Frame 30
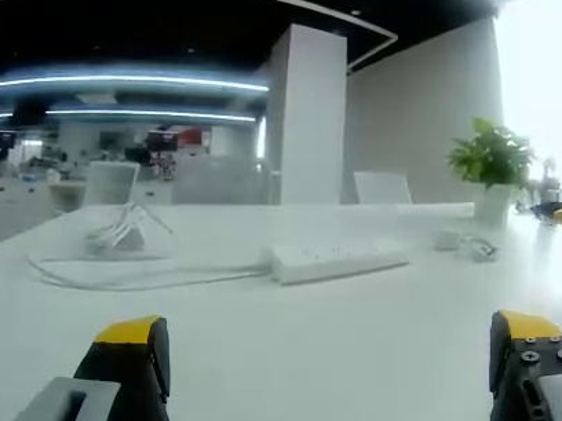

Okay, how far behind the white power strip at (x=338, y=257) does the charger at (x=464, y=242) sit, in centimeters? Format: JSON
{"value_cm": 6}
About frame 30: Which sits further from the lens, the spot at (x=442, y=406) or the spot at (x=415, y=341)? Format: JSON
{"value": "spot at (x=415, y=341)"}
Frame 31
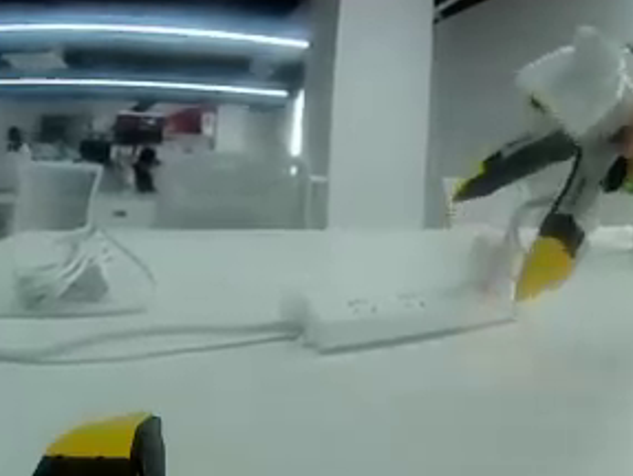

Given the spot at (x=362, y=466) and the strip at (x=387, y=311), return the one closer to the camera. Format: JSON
{"value": "spot at (x=362, y=466)"}
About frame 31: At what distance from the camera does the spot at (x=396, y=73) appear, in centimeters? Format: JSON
{"value_cm": 277}
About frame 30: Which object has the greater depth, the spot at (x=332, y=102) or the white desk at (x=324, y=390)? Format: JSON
{"value": "spot at (x=332, y=102)"}
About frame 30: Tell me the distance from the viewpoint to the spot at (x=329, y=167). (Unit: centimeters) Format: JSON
{"value_cm": 286}
